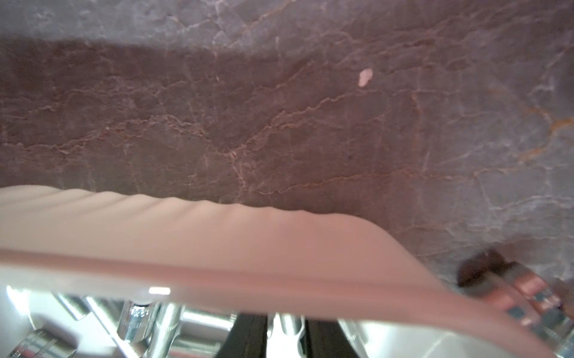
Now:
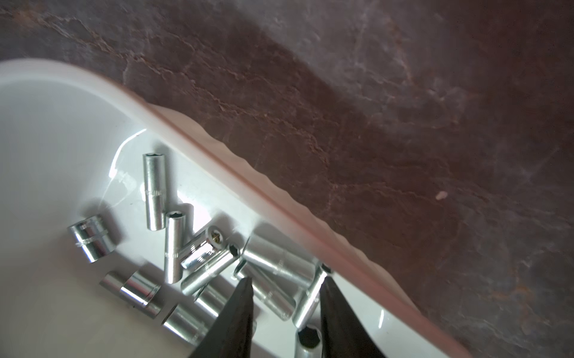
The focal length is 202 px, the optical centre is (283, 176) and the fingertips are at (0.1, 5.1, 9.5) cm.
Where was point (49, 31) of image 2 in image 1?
out of view
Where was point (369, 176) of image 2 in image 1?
[262, 116]
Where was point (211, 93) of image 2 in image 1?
[44, 144]
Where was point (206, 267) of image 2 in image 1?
[157, 326]
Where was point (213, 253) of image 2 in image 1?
[148, 311]
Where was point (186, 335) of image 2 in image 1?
out of view
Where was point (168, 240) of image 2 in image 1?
[101, 321]
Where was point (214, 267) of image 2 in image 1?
[165, 321]
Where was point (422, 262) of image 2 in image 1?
[398, 175]
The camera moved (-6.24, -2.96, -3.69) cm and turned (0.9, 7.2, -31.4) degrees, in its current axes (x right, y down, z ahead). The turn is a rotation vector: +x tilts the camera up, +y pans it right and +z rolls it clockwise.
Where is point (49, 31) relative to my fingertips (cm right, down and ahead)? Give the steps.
Match in image 1: out of view, so can't triangulate
Depth by eye ~ 12.0 cm
Right of the camera ~ -14.0 cm
Down from the camera ~ -8.1 cm
From the fingertips = (right, down, depth) - fingertips = (-14.0, -8.1, 12.0) - (0.1, 5.1, 9.5) = (-14.1, -13.2, 2.5) cm
Between the fingers? no
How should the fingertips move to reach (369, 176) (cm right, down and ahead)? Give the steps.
Match in image 1: (262, 116)
Lens distortion: small
Without the rotation = (262, 116) rotated by (-0.9, -7.2, 31.4) degrees = (271, 110)
Disparity in x = 271 - 369 = -98 px
Pixels from centre = 271 - 283 = -12 px
Depth = (focal length * move right - pixels from centre * move ahead) / disparity = (202 * (-6.24) - (-12) * (-3.69)) / (-98) = (-1260.48 - 44.28) / (-98) = -1304.76 / (-98) = 13.3 cm
Right of the camera = (x - centre x) * depth / focal length = (369 - 283) * 13.3 / 202 = 5.7 cm
Down from the camera = (y - centre y) * depth / focal length = (176 - 176) * 13.3 / 202 = 0.0 cm
From the fingertips = (right, down, depth) - fingertips = (5.7, 0.0, 13.3) - (0.1, 5.1, 9.5) = (5.6, -5.1, 3.8) cm
Between the fingers? no
